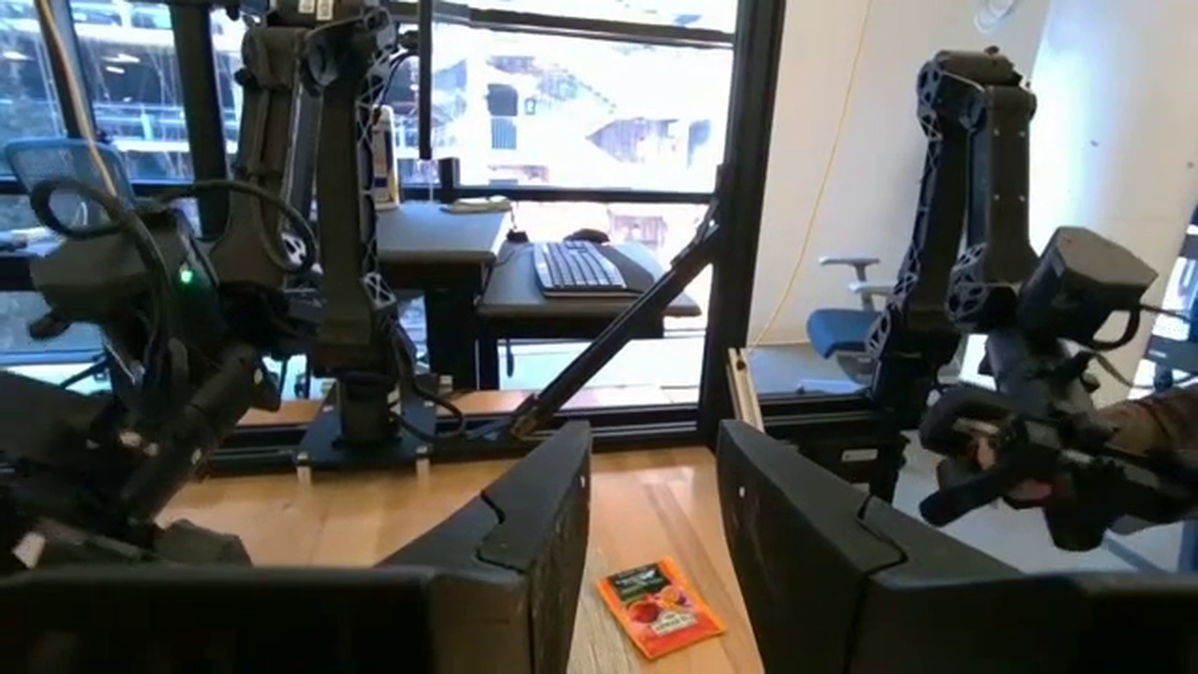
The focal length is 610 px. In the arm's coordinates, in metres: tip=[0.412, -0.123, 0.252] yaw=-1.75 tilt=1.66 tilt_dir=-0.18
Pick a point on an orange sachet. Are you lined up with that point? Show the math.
Orange sachet: at (659, 603)
Spot straight below the gripper: below the picture
Gap right in the picture ≈ 0.042 m
Gap up in the picture ≈ 0.263 m
Picture right, in the arm's axes = (cos(yaw), sin(yaw)) = (cos(-1.75), sin(-1.75)) = (-0.178, -0.984)
Picture up, in the arm's axes = (-sin(yaw), cos(yaw)) = (0.984, -0.178)
Move = gap right × picture right + gap up × picture up = 0.042 × (-0.178, -0.984) + 0.263 × (0.984, -0.178) = (0.251, -0.088) m
Target = tip + move = (0.412, -0.123) + (0.251, -0.088) = (0.663, -0.211) m
Distance to move = √(0.251² + (-0.088)²) = 0.266 m
Lined up (within 0.02 m)? 0.266 ≥ 0.02, so no
